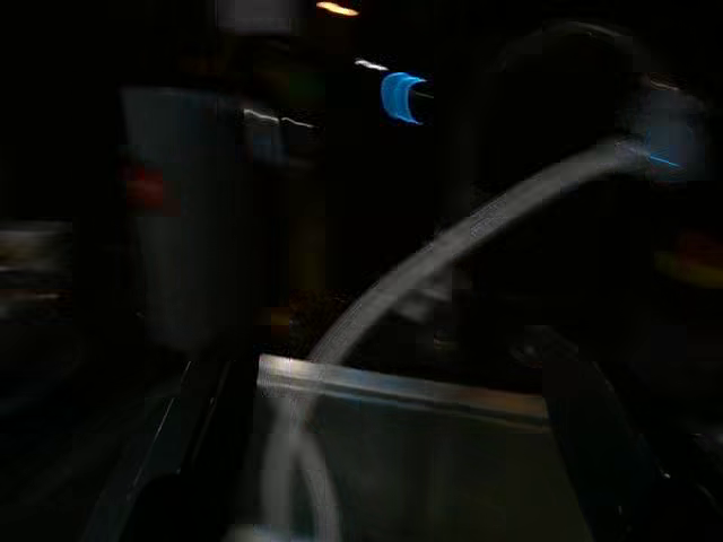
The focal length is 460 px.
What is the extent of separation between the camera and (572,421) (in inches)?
3.48

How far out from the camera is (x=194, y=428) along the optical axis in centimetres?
7.0

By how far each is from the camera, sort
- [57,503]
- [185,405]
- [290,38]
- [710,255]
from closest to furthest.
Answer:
[185,405], [57,503], [710,255], [290,38]

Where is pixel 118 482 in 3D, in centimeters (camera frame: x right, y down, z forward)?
(-3.4, 3.1, 6.4)

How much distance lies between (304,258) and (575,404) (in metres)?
0.38

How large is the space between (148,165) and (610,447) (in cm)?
40.4

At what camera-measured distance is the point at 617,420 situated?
0.249 feet

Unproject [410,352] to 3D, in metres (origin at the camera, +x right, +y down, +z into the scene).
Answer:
(0.051, 0.087, 0.452)

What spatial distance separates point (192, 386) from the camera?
7.7cm

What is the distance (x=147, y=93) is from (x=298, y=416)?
290 millimetres

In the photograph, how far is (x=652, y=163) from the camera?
286 millimetres

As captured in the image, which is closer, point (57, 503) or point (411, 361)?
point (57, 503)

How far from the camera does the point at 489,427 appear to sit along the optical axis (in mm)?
397

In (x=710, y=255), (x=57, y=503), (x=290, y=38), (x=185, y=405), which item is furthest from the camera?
(x=290, y=38)

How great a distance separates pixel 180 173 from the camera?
387 millimetres

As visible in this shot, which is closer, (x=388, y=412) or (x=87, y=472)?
(x=87, y=472)

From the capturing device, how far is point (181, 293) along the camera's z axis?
16.46 inches

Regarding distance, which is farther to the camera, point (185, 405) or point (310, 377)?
point (310, 377)

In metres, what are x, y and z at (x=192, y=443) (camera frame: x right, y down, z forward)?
(-0.025, 0.027, 0.068)

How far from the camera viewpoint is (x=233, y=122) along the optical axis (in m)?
0.39

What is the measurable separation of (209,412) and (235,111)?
0.35 meters

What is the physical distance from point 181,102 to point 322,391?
0.28 m
